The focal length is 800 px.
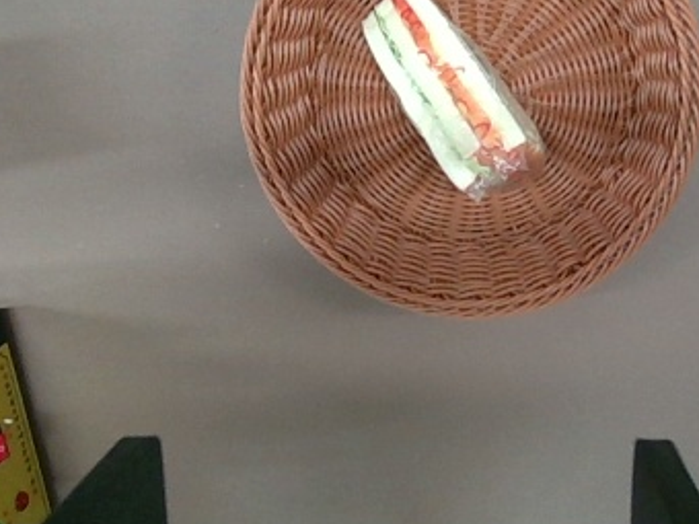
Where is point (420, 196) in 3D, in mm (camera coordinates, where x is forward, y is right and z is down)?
(559, 51, -47)

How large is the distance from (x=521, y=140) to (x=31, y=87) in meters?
0.36

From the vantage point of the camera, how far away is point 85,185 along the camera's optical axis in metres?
0.60

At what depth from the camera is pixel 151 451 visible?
0.15m

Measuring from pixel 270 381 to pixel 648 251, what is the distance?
305 mm

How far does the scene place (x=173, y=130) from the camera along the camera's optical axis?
58.1 centimetres

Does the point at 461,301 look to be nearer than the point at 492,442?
Yes

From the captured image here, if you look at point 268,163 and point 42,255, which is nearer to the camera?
point 268,163

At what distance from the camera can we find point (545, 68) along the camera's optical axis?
1.659ft

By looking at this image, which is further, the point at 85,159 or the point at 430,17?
the point at 85,159

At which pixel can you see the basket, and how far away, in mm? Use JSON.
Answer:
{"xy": [317, 188], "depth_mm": 549}

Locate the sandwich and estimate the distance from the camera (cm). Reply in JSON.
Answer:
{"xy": [453, 85], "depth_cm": 44.5}

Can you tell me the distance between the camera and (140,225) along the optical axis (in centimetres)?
61.0

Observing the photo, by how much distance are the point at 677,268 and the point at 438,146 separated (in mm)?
239

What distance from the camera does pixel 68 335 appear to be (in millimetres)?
651

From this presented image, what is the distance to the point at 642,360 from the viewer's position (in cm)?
59.4

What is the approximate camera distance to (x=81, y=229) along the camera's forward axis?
618 mm

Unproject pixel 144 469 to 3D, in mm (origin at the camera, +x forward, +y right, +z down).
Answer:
(151, -35, 36)

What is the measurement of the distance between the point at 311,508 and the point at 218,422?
0.10m
